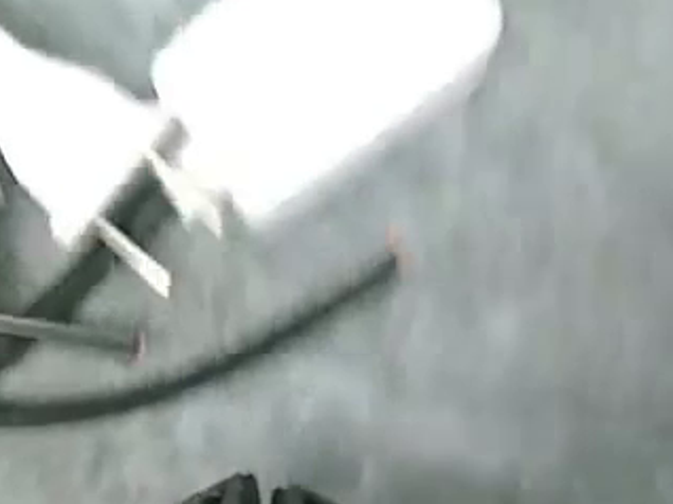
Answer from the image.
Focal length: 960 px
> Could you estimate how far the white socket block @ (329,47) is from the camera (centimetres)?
The camera is 15.0 centimetres from the white socket block @ (329,47).
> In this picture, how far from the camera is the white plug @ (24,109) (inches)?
It's about 5.5 inches away.
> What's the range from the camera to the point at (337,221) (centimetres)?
Roughly 16.1 centimetres.
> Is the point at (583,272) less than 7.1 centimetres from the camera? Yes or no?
No
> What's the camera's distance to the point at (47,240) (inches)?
Maybe 6.0 inches.
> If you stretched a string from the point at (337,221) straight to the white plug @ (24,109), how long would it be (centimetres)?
Around 5.2 centimetres.
